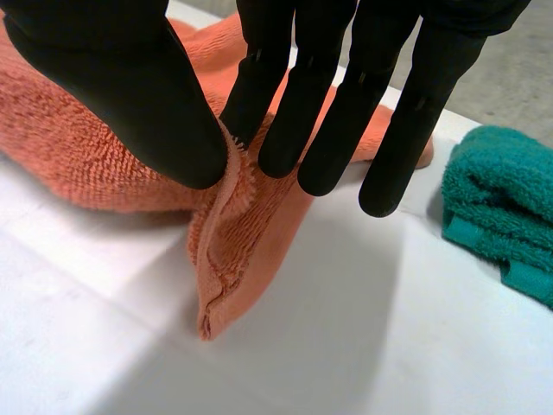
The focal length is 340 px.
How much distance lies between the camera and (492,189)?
182 millimetres

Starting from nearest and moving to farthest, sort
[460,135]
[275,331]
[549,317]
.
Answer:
1. [275,331]
2. [549,317]
3. [460,135]

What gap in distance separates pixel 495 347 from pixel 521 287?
0.167 feet

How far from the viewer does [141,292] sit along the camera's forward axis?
0.412ft

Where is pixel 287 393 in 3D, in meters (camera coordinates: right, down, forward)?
(0.004, 0.061, 0.109)

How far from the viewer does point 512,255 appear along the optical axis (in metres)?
0.183

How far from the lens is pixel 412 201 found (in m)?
0.231

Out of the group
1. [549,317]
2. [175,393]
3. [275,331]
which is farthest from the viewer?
[549,317]

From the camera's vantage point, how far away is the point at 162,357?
0.110 meters

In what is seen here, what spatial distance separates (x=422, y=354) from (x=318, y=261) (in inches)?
2.24

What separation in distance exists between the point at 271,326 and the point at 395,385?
4.9 centimetres

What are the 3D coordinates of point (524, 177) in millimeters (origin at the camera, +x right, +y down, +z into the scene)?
(128, -14, 172)

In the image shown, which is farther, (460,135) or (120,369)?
(460,135)

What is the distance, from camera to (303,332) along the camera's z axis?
0.424ft

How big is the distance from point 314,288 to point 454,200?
0.348 ft

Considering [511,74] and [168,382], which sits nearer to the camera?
[168,382]

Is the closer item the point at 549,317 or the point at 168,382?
the point at 168,382

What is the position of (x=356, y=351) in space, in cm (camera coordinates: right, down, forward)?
(3.1, 5.5, 12.8)

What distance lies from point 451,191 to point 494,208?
0.024 metres

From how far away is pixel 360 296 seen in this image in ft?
0.495

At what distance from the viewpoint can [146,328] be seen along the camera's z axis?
0.116 metres

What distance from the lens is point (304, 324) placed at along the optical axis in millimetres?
132

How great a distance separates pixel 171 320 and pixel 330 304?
0.064 metres
